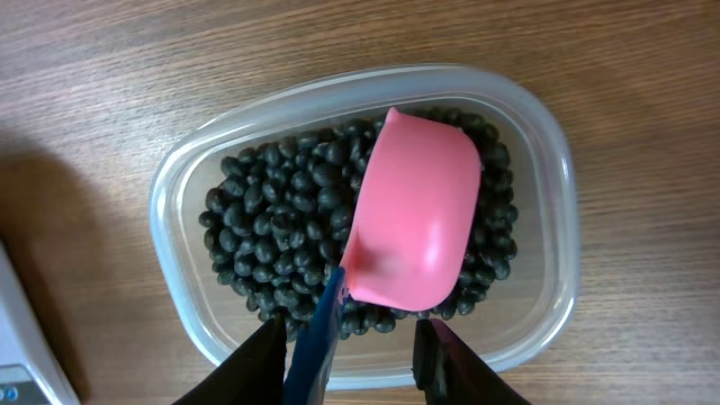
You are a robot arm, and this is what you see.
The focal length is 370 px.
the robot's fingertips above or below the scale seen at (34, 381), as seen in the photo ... above
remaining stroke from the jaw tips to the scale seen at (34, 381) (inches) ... 4
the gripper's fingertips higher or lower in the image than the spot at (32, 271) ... lower
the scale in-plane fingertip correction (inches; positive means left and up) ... +9, -6
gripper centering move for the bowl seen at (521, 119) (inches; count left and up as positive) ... -2, +2
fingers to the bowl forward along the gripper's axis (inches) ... 2
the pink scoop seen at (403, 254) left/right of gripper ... right
